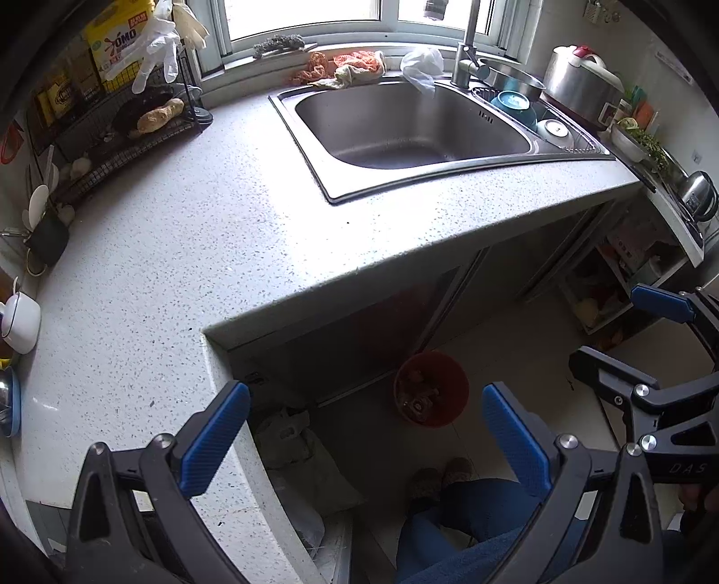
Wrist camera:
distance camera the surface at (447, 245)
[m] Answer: roughly 0.22 meters
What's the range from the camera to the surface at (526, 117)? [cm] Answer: roughly 44 centimeters
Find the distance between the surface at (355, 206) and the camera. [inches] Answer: roughly 9 inches
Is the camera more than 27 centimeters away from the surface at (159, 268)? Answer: no
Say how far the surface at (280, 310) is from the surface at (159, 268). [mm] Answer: roughly 126 millimeters
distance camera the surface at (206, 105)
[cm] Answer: roughly 41 centimeters
